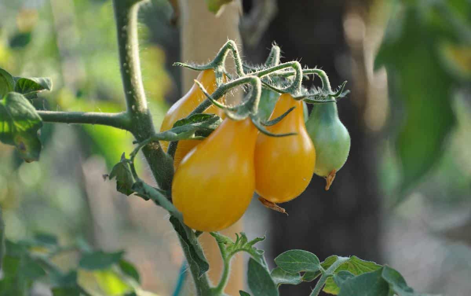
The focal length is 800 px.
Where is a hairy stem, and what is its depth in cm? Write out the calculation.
Position in the image: (88, 118)
Endpoints: (39, 115), (129, 120)
Span in pixels = √((129 − 39)² + (120 − 115)²) = 90 px
Real span ≈ 3.7 cm
Depth = focal length × real span / span in pixels = 800 × 3.7 / 90 = 32.9 cm
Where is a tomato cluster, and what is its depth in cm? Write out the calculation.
Position in the image: (249, 158)
Endpoints: (173, 179), (347, 133)
Span in pixels = √((347 − 173)² + (179 − 133)²) = 180 px
Real span ≈ 7.3 cm
Depth = focal length × real span / span in pixels = 800 × 7.3 / 180 = 32.4 cm
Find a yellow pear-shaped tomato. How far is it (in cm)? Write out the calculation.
Position in the image: (217, 177)
Endpoints: (193, 228), (244, 119)
Span in pixels = √((244 − 193)² + (228 − 119)²) = 120 px
Real span ≈ 4.7 cm
Depth = focal length × real span / span in pixels = 800 × 4.7 / 120 = 31.3 cm
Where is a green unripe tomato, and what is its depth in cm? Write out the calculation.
Position in the image: (328, 138)
Endpoints: (323, 103), (332, 180)
Span in pixels = √((332 − 323)² + (180 − 103)²) = 78 px
Real span ≈ 3.3 cm
Depth = focal length × real span / span in pixels = 800 × 3.3 / 78 = 33.8 cm
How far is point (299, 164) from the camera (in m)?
0.33
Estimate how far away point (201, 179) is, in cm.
31.2
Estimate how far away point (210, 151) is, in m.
0.32
